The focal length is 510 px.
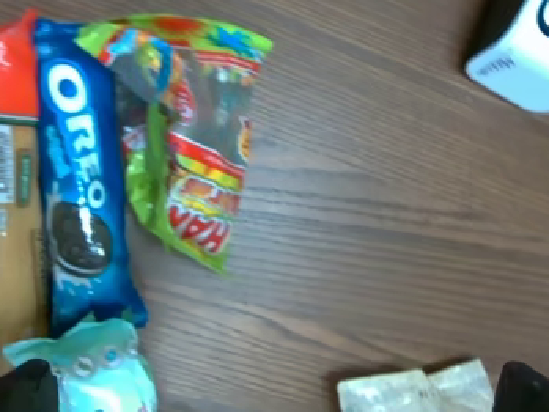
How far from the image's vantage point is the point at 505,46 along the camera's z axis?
1.218ft

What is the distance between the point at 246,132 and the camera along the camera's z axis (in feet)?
1.121

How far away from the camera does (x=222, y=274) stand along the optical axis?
361 millimetres

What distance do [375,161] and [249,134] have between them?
0.101m

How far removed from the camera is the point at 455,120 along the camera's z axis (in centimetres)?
41.9

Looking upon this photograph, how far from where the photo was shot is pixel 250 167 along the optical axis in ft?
1.212

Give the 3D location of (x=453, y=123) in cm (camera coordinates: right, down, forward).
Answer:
(14.6, -6.7, 41.9)

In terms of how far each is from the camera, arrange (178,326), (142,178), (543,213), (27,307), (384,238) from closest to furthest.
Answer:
(27,307) → (142,178) → (178,326) → (384,238) → (543,213)

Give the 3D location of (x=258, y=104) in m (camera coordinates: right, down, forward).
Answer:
(-0.011, -0.074, 0.373)

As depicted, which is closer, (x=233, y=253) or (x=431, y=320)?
(x=233, y=253)

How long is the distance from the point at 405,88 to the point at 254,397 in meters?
0.262

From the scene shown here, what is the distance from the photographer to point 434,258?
411 mm

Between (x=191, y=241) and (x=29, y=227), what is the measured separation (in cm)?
9.6

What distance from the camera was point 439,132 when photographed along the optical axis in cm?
41.5

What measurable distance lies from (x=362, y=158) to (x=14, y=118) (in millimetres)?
240

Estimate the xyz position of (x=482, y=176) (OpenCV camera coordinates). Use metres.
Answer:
(0.172, -0.024, 0.425)

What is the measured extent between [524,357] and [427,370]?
0.313ft

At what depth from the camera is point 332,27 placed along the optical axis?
1.279 feet

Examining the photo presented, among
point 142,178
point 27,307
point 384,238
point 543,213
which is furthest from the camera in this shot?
point 543,213

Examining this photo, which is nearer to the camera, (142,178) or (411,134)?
(142,178)

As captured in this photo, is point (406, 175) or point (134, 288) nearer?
point (134, 288)

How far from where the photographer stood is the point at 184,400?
0.354 m

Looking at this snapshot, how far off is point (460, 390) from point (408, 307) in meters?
0.073
